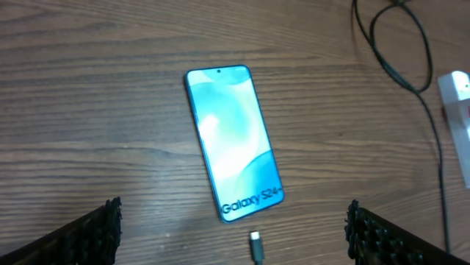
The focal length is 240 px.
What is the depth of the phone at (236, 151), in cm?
25.0
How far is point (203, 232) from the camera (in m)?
0.226
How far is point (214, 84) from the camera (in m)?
0.252
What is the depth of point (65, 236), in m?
0.067
